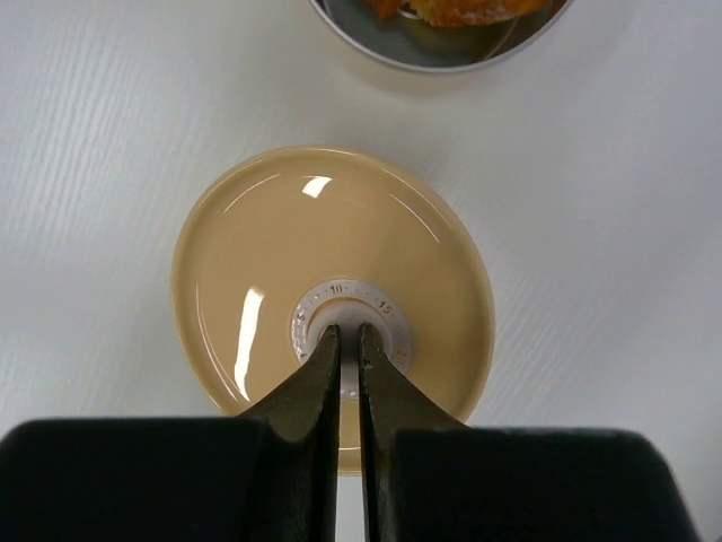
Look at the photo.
point column 32, row 333 camera depth = 25.0 cm.
Euclidean distance point column 697, row 213 to point column 114, row 369 = 33.7 cm.
true distance point column 32, row 333 to point column 607, row 260 = 32.6 cm.
point column 31, row 282 ↔ point column 621, row 420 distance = 35.1 cm.
